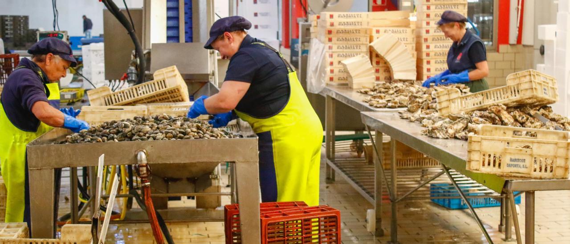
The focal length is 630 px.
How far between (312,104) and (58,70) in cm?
378

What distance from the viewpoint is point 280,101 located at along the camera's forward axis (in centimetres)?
365

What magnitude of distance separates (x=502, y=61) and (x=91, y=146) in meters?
8.12

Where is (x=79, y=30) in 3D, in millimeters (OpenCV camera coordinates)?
(-6068, -2689, 18734)

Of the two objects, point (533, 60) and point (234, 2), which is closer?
point (533, 60)

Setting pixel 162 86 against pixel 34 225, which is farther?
pixel 162 86

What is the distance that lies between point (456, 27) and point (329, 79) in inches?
55.6

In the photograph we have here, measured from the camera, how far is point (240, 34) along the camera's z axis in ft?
12.2

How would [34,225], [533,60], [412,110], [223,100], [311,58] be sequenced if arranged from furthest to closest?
[533,60] > [311,58] > [412,110] > [223,100] > [34,225]

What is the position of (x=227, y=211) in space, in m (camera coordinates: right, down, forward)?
(-0.27, 0.42, 2.94)

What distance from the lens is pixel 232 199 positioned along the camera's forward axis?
4.78 m

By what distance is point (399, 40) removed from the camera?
642cm

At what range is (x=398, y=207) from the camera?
5.51 metres

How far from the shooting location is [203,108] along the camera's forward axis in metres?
3.67

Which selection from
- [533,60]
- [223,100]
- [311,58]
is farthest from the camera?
[533,60]

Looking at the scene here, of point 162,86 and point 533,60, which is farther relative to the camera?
point 533,60

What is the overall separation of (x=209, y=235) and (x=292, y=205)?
1.81m

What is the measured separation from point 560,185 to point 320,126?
151 centimetres

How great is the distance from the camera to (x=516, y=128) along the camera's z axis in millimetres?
2924

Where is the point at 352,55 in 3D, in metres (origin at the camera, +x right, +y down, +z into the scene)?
(0.68, -0.67, 6.43)

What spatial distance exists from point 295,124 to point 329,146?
2834 mm

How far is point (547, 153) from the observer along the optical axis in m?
2.63

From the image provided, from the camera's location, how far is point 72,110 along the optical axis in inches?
164
